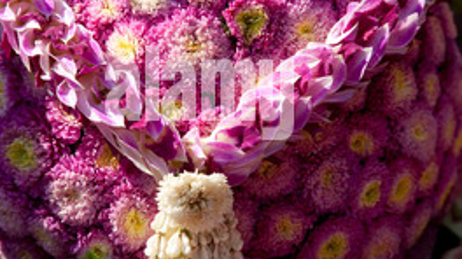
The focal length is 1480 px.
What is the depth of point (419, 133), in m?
0.926
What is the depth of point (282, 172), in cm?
88.4
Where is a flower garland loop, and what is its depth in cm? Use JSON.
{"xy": [286, 90], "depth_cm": 85.6}
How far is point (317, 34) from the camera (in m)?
0.888
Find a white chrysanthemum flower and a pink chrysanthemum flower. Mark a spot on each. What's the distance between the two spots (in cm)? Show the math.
White chrysanthemum flower: pixel (195, 200), depth ≈ 81.8 cm
Pink chrysanthemum flower: pixel (72, 193), depth ≈ 89.1 cm
Offset across the image ≈ 7.4 cm
Depth offset = 89.1 − 81.8 = 7.3 cm
Total distance = √(offset across the image² + depth offset²) = √(7.4² + 7.3²) = 10.4 cm
